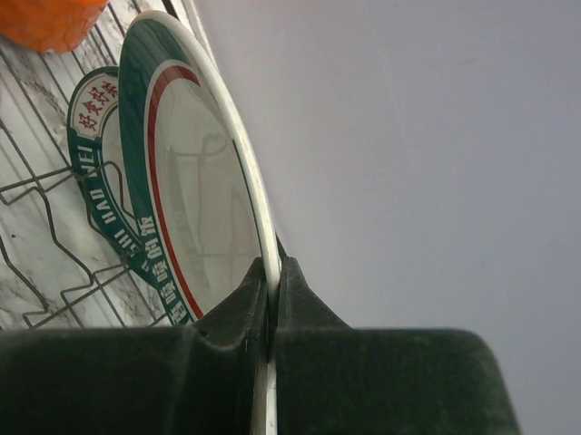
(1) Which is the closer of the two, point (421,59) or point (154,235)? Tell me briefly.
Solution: Point (154,235) is in front.
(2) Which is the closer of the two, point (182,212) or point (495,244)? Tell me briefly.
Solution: Point (182,212) is in front.
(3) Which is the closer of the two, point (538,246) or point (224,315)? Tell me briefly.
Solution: Point (224,315) is in front.
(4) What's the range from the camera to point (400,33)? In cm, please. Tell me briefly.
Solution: I'd say 40.4 centimetres.
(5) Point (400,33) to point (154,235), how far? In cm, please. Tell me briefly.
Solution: Straight line: 34.8 centimetres.
